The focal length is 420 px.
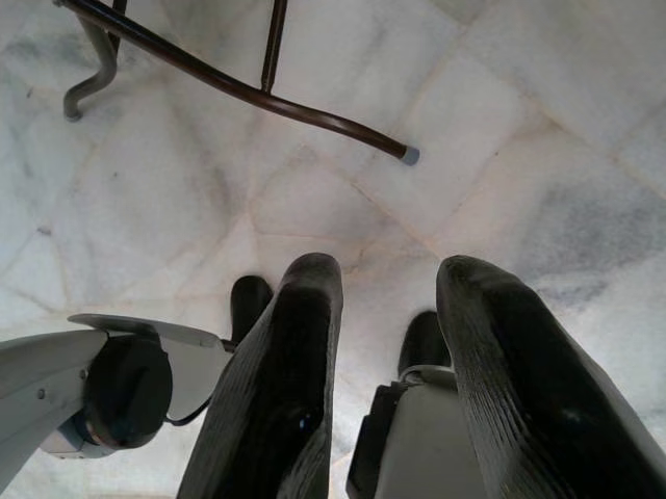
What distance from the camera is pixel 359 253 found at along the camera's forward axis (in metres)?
0.647

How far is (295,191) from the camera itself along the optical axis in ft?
2.215

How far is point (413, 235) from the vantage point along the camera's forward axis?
2.078 ft

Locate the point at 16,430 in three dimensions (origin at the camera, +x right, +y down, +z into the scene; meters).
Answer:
(-0.177, 0.101, 0.234)

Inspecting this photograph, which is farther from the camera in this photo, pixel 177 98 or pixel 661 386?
pixel 177 98

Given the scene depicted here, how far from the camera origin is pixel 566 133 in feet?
1.992

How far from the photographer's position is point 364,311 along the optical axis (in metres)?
0.639

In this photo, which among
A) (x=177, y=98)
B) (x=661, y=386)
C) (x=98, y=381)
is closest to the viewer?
(x=98, y=381)

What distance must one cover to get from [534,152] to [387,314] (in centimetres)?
32.4

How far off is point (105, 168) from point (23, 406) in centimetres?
61.9

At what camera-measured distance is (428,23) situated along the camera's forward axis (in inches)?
25.73

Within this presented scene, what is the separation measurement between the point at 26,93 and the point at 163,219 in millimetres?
411

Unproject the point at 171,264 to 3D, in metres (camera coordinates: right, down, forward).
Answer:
(-0.276, 0.027, 0.711)

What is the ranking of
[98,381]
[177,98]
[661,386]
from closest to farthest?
[98,381], [661,386], [177,98]

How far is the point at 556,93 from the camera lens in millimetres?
614

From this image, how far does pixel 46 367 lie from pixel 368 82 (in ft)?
1.896

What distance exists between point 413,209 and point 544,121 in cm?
23.1

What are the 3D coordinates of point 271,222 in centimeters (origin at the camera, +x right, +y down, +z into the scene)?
(-10.1, -4.1, 67.9)

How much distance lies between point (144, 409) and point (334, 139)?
1.582ft

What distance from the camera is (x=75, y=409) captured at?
27.7 cm

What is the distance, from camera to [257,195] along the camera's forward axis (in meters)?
0.688

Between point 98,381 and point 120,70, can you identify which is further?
point 120,70
